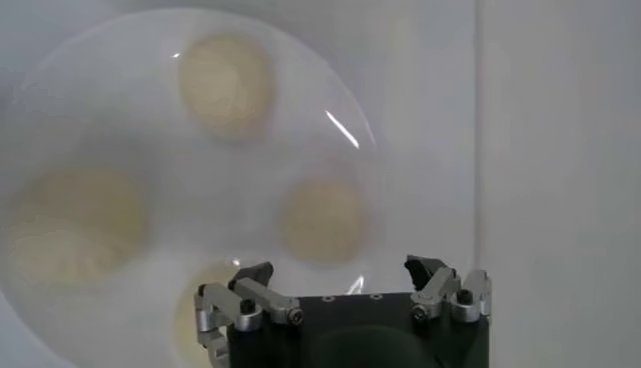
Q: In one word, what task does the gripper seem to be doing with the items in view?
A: Picking
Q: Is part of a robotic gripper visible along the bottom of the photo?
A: Yes, it is.
Q: How far away does the plate @ [151, 151] sit from the point where this was shot? Measure in inches. Leave out the unit.
A: 10.7
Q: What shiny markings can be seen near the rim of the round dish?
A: There are small, bright white streaks of reflected light.
